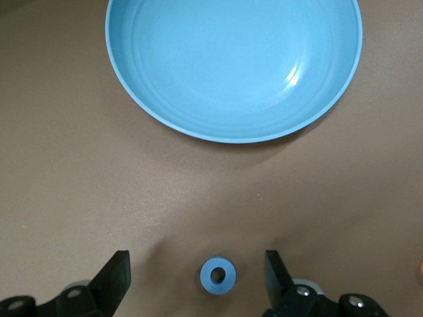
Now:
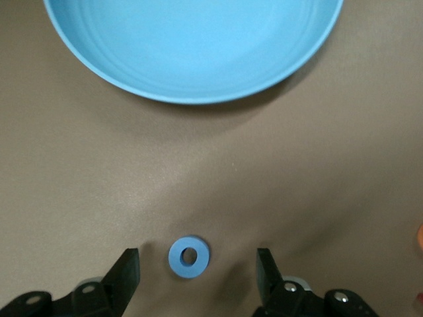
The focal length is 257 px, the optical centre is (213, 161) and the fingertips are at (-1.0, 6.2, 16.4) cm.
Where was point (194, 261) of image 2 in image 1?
[222, 279]
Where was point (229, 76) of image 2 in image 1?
[258, 117]
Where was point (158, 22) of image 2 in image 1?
[197, 67]
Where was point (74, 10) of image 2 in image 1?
[127, 54]
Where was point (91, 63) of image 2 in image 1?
[138, 98]
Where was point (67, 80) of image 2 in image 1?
[115, 112]
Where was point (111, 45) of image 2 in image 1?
[156, 85]
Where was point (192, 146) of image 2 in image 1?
[222, 177]
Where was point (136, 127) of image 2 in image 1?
[174, 156]
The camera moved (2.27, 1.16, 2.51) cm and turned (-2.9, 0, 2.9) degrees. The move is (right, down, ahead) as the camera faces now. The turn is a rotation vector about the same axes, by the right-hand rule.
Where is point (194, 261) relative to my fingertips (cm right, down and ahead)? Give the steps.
In image 1: (222, 279)
Lens distortion: small
Without the rotation = (222, 279) rotated by (2.9, 0, -2.9) degrees = (227, 263)
Parallax in x = 227 - 194 = 33 px
Pixels from centre = 227 - 213 = 14 px
Depth = (focal length · move right - pixels from centre · move ahead) / parallax = (257 · 2.27 - 14 · 2.51) / 33 = (583.39 - 35.14) / 33 = 548.25 / 33 = 16.6 cm
Right of the camera = (x - centre x) · depth / focal length = (194 - 213) · 16.6 / 257 = -1.2 cm
Down from the camera = (y - centre y) · depth / focal length = (261 - 161) · 16.6 / 257 = 6.5 cm
Offset = (right, down, depth) - fingertips = (-1.2, 6.5, 16.6) - (-1.0, 6.2, 16.4) = (-0.2, 0.3, 0.2) cm
Between the fingers? yes
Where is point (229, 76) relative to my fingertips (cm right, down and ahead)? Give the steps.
In image 1: (258, 117)
Lens distortion: small
Without the rotation = (258, 117) rotated by (2.9, 0, -2.9) degrees = (256, 101)
Parallax in x = 256 - 229 = 27 px
Pixels from centre = 256 - 213 = 43 px
Depth = (focal length · move right - pixels from centre · move ahead) / parallax = (257 · 2.27 - 43 · 2.51) / 27 = (583.39 - 107.93) / 27 = 475.46 / 27 = 17.6 cm
Right of the camera = (x - centre x) · depth / focal length = (229 - 213) · 17.6 / 257 = 1.1 cm
Down from the camera = (y - centre y) · depth / focal length = (76 - 161) · 17.6 / 257 = -5.8 cm
Offset = (right, down, depth) - fingertips = (1.1, -5.8, 17.6) - (-1.0, 6.2, 16.4) = (2.1, -12.0, 1.2) cm
Between the fingers? no
